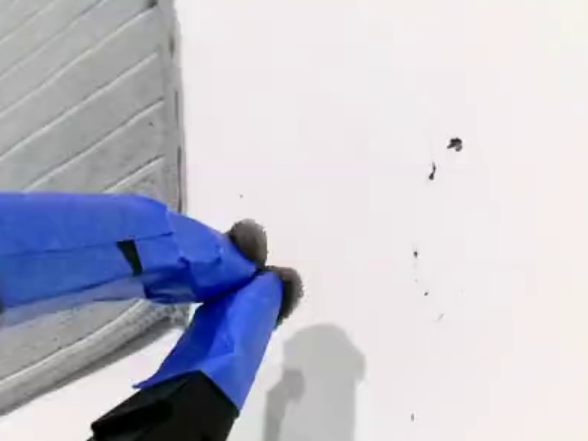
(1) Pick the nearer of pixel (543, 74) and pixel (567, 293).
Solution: pixel (567, 293)
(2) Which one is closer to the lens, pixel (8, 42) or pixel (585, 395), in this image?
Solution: pixel (585, 395)
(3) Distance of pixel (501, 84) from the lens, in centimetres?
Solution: 15.7
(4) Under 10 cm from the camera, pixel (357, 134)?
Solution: no
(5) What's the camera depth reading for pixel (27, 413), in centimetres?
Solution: 20.9
